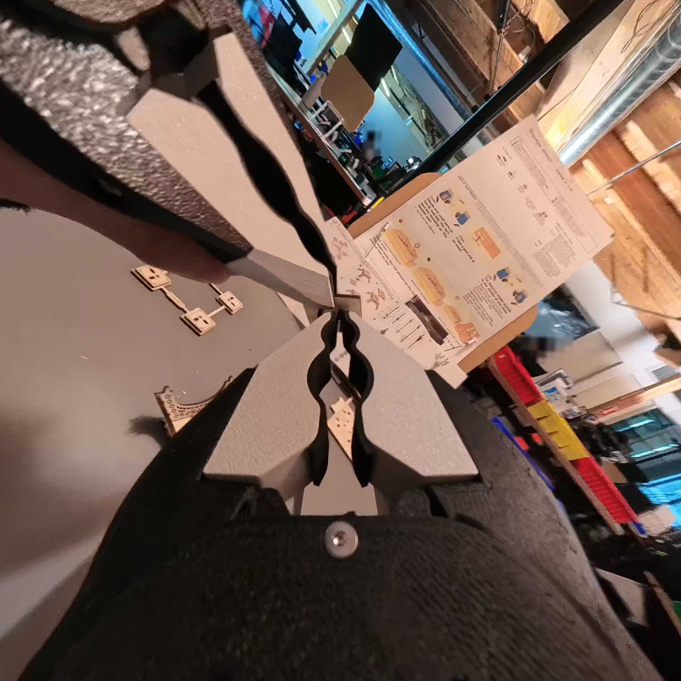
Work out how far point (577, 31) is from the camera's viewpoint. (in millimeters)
Roughly 657 millimeters.
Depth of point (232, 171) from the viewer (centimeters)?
8.7 centimeters or so.
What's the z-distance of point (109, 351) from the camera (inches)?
8.5 inches or so.
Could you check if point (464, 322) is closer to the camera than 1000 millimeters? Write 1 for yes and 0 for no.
1
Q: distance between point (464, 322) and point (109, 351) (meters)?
I get 0.503 meters.
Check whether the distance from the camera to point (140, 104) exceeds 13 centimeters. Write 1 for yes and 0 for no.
0
